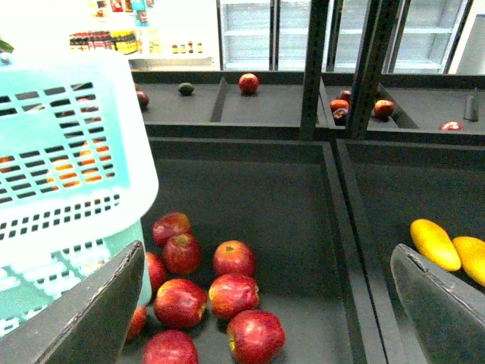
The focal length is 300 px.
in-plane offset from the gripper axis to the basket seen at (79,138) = Left: 23.1 centimetres, down: 7.9 centimetres
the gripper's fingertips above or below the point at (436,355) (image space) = Above
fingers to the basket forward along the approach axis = 31.0 centimetres
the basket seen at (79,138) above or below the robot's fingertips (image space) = Above
